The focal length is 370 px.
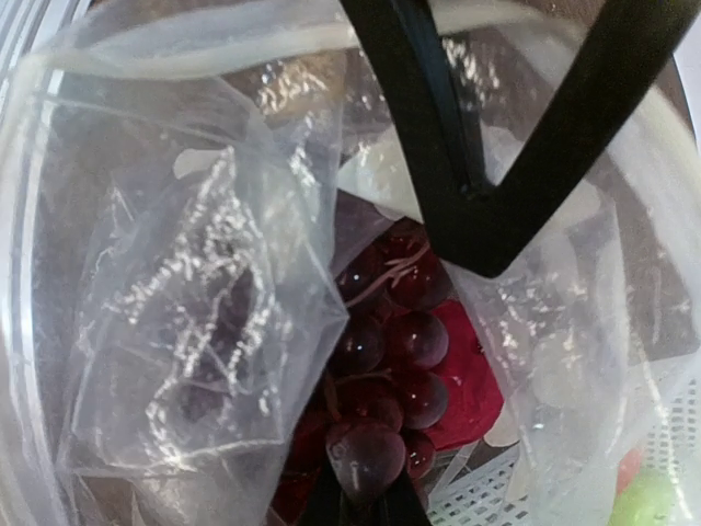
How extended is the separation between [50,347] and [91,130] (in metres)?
0.133

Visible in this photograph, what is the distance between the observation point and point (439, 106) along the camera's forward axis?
54 millimetres

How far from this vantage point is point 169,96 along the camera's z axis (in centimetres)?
18.4

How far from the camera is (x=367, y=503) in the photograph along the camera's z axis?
0.221 feet

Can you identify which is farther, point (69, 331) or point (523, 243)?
point (69, 331)

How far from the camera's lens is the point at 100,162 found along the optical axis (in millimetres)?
180

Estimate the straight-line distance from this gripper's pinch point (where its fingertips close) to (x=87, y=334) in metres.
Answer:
0.172

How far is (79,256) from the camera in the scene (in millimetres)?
176

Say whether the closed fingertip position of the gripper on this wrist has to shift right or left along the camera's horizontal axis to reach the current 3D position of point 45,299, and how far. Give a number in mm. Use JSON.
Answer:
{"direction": "left", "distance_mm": 185}

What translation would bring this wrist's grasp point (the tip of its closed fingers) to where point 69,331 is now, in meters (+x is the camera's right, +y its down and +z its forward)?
(-0.170, -0.013, 0.078)

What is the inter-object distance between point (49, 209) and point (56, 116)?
0.061m

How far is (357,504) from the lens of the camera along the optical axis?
0.067 meters

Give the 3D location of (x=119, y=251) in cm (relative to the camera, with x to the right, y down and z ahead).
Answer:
(-12.8, -0.5, 17.3)

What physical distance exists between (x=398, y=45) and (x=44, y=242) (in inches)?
8.91

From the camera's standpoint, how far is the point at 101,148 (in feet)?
0.591

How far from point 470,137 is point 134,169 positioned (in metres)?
0.192

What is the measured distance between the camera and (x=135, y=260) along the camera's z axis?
6.70 inches

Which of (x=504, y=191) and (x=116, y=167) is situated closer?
(x=504, y=191)

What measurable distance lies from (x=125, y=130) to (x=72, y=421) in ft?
0.576

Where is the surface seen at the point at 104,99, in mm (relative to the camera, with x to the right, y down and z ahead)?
(-157, -101, 180)

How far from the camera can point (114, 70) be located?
0.591 ft

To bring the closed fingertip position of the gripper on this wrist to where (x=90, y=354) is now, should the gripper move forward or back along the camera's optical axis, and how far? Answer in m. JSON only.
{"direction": "forward", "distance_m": 0.075}

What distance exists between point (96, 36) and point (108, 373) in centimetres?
21.4

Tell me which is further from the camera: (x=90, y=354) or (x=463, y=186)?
(x=90, y=354)

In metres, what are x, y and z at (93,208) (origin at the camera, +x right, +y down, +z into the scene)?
(-0.154, -0.031, 0.179)
